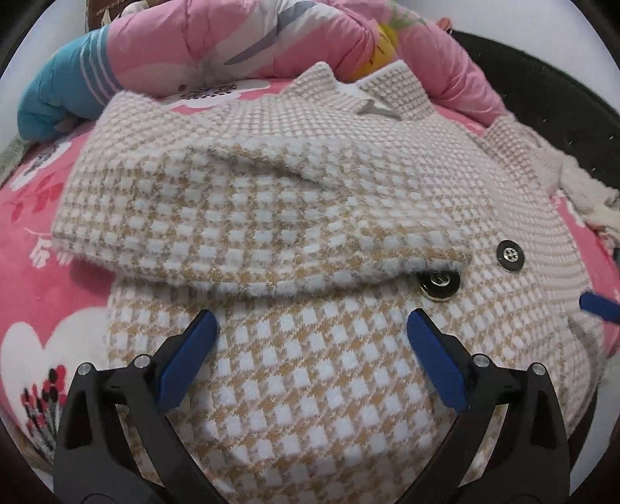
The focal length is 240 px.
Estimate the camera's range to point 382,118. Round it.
Approximately 30 cm.
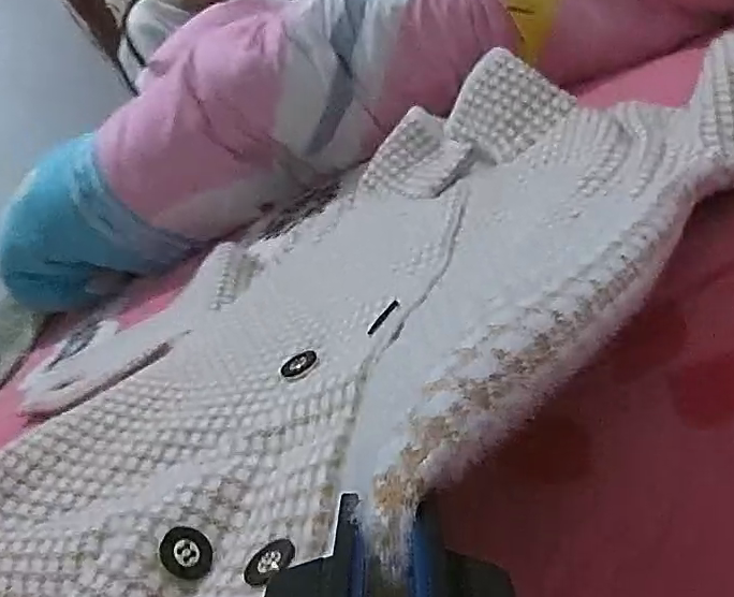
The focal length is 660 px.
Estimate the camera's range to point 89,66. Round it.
Approximately 293 cm.
